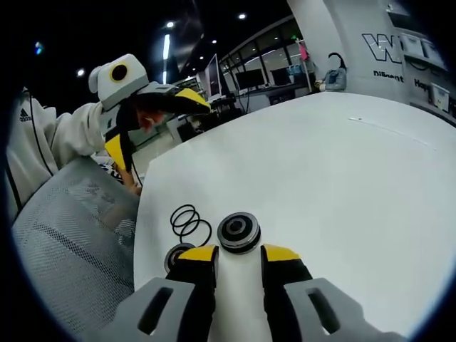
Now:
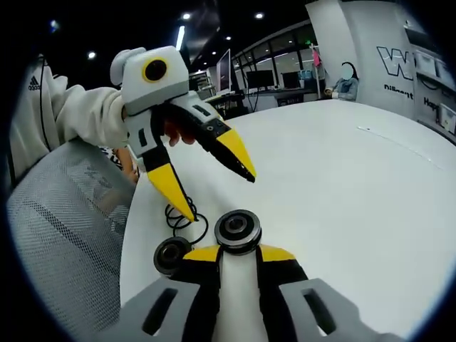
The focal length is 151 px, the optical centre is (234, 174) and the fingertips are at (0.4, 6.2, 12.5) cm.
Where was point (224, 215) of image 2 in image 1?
[225, 218]
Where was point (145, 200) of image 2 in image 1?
[150, 211]
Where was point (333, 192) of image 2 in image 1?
[327, 186]
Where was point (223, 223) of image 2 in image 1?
[224, 226]
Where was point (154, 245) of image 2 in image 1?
[163, 253]
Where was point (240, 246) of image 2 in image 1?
[241, 246]
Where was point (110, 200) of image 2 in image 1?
[115, 214]
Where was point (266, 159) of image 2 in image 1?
[260, 160]
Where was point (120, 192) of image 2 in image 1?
[124, 207]
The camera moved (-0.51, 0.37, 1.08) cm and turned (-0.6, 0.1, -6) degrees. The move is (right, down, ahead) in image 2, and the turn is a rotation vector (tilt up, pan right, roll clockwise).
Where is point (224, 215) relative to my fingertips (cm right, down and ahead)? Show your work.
Same point in image 1: (225, 218)
Lens distortion: small
Corrected for the turn = (225, 218) rotated by (0.6, -0.1, 6) degrees = (220, 215)
Shift in x = 220 − 224 = -4 px, too small to triangulate
Estimated depth ≈ 13.9 cm
Right of the camera = (x − centre x) × depth ÷ focal length = (224 − 234) × 13.9 ÷ 151 = -0.9 cm
Down from the camera = (y − centre y) × depth ÷ focal length = (215 − 174) × 13.9 ÷ 151 = 3.8 cm
From the fingertips = (right, down, depth) − fingertips = (-0.9, 3.8, 13.9) − (0.4, 6.2, 12.5) = (-1.3, -2.4, 1.4) cm
Is that point where the fingertips would close? no
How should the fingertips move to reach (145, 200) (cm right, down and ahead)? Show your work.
Same point in image 1: (150, 211)
Lens distortion: too large to triangulate
Estimated depth ≈ 22.7 cm
Right of the camera ≈ -15.4 cm
Down from the camera ≈ 4.5 cm
From the fingertips = (right, down, depth) − fingertips = (-15.4, 4.5, 22.7) − (0.4, 6.2, 12.5) = (-15.8, -1.7, 10.2) cm
Is that point where the fingertips would close? no
